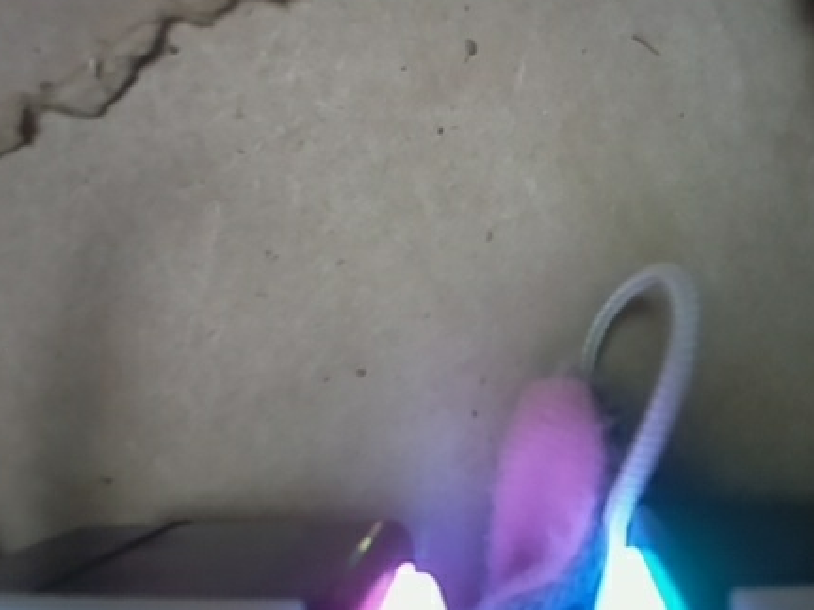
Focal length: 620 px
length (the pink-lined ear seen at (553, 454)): 23 mm
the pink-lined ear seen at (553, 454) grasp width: 12 mm
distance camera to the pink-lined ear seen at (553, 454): 69 mm
